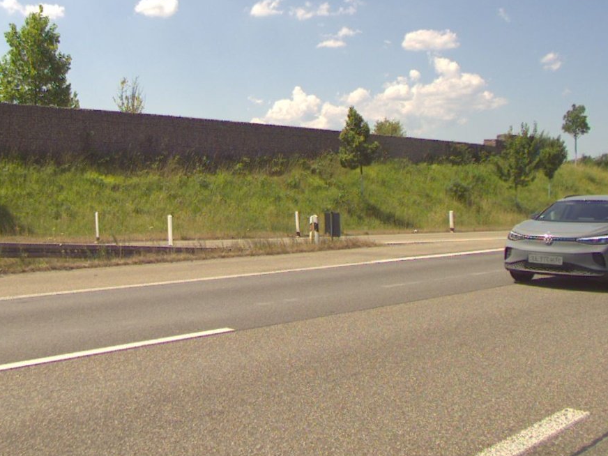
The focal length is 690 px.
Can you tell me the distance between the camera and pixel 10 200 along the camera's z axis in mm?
26144

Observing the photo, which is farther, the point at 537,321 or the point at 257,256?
the point at 257,256

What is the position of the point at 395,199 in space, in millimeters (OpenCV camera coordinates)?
(5210, -1659, 42793)

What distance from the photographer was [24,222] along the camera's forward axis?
2527 cm

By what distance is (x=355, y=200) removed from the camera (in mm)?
39499

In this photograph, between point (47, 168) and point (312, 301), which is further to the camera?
point (47, 168)

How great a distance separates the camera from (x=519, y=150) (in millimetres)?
48737

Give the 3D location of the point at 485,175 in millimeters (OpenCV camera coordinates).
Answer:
(12350, -3609, 51876)

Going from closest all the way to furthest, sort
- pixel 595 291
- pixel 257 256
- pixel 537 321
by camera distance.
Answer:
pixel 537 321 < pixel 595 291 < pixel 257 256

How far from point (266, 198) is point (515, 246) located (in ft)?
74.6

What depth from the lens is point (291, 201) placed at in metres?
36.5

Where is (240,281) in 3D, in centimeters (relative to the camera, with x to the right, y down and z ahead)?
(-114, 92, 1239)

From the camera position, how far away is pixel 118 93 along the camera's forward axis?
39074mm

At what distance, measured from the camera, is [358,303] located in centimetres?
1019

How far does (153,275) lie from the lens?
1305 centimetres

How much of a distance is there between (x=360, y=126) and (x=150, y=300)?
31.4 metres

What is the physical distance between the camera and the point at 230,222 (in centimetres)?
3103

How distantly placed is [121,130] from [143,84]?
7.26 m

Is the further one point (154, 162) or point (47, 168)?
point (154, 162)

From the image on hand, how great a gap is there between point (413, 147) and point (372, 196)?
33.3 ft

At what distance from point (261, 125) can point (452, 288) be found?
94.8ft

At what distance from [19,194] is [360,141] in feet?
63.0

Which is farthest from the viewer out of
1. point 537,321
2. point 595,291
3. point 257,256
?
point 257,256
